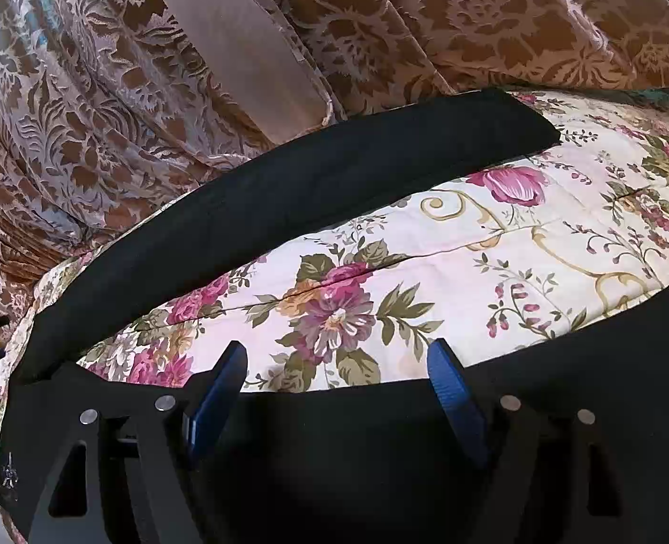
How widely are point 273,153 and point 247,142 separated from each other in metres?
0.17

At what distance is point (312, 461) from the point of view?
0.10 meters

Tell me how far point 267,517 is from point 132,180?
1.656 ft

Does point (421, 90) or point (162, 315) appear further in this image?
point (421, 90)

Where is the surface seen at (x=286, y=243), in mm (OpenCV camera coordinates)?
(-35, -21, 208)

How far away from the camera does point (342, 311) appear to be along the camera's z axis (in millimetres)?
148

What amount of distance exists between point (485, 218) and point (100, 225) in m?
0.59

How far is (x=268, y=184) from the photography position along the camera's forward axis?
0.23m

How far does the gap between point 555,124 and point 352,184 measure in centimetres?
23.7

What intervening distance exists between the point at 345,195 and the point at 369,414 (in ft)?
0.49

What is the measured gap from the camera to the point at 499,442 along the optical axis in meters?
0.06

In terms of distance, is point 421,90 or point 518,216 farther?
point 421,90

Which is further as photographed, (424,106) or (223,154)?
(223,154)

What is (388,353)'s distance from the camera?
0.405 feet

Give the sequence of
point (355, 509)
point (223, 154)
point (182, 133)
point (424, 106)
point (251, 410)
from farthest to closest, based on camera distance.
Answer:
point (223, 154), point (182, 133), point (424, 106), point (251, 410), point (355, 509)

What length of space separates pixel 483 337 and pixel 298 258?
4.85 inches

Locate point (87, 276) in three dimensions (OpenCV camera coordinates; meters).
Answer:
(-0.273, 0.005, 0.236)

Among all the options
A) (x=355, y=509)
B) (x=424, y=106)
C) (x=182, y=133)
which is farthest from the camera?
(x=182, y=133)

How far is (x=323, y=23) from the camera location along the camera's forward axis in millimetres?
258

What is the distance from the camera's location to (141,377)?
0.507ft

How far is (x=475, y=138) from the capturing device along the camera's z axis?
0.661 ft

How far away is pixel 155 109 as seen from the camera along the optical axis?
11.17 inches

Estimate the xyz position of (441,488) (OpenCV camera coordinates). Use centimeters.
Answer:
(3.7, 7.5, 7.5)
